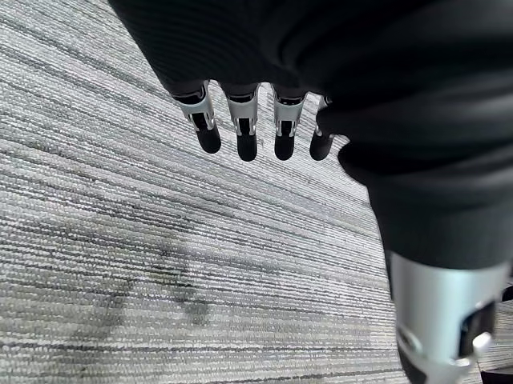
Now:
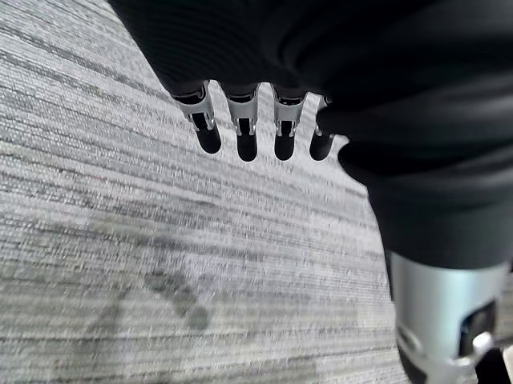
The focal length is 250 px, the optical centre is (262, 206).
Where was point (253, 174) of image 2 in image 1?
[272, 184]
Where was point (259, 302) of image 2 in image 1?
[274, 317]
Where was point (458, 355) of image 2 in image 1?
on the gripper
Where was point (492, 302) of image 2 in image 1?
on the gripper
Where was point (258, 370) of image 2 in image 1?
out of view
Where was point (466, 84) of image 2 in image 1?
on the gripper
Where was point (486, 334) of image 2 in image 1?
on the gripper
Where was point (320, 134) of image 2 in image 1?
on the gripper
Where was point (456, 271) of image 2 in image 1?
on the gripper
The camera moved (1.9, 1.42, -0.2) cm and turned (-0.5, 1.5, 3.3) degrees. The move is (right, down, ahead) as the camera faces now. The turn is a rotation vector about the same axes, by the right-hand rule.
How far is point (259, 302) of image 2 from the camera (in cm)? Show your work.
Same point in image 1: (274, 317)
Lens distortion: small
Corrected for the turn = (274, 317) rotated by (0.5, -1.5, -3.3) degrees = (274, 314)
Parallax in x = 274 - 259 = 15 px
Pixels from centre = 274 - 262 = 12 px
Depth = (focal length × move right - pixels from centre × move ahead) / parallax = (250 × 1.9 - 12 × (-0.2)) / 15 = (475 - (-2.4)) / 15 = 477.4 / 15 = 31.8 cm
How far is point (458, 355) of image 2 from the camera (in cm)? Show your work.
Same point in image 1: it moves with the camera, so can't triangulate
Depth ≈ 7.0 cm
